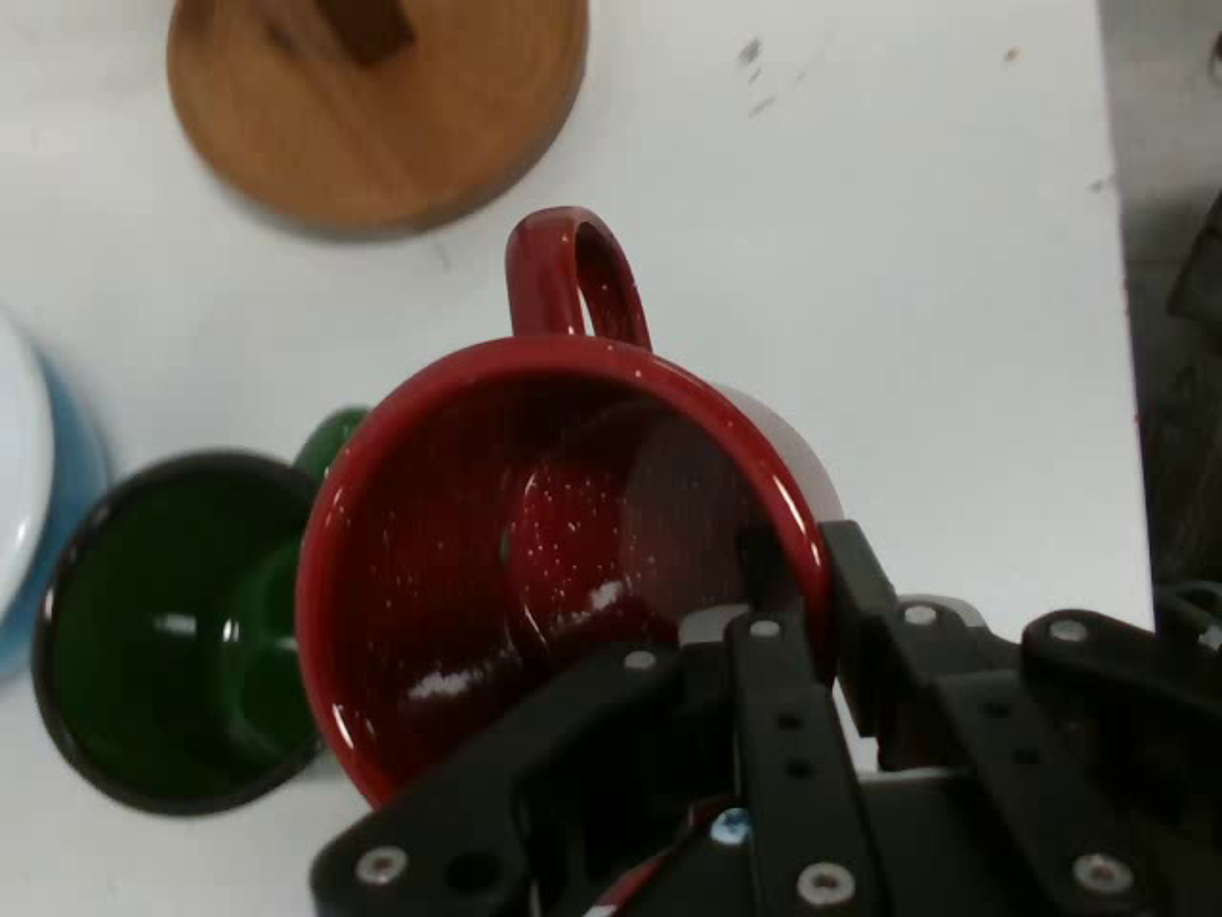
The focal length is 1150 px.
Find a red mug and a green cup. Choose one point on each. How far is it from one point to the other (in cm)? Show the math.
Red mug: at (545, 497), depth ≈ 25.4 cm
Green cup: at (167, 677), depth ≈ 31.8 cm
Difference across the image ≈ 11.8 cm
Depth difference = 31.8 − 25.4 = 6.4 cm
Total distance = √(difference across the image² + depth difference²) = √(11.8² + 6.4²) = 13.4 cm
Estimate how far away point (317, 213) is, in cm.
37.6
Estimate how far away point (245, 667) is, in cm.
34.3
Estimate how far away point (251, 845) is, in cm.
34.6
